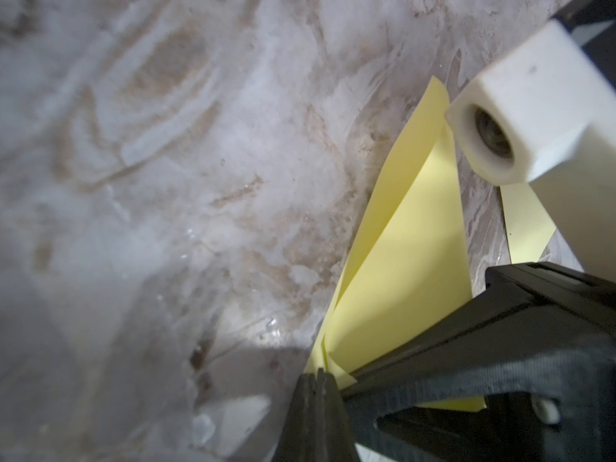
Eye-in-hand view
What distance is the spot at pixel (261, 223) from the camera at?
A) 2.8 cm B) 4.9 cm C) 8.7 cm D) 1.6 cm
C
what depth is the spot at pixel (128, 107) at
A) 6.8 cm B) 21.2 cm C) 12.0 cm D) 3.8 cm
A
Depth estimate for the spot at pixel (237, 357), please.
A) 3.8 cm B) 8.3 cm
B
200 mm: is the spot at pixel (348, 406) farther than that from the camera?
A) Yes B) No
B
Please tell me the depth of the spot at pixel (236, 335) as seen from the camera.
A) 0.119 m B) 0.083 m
B
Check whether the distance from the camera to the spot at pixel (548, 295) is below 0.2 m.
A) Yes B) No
A
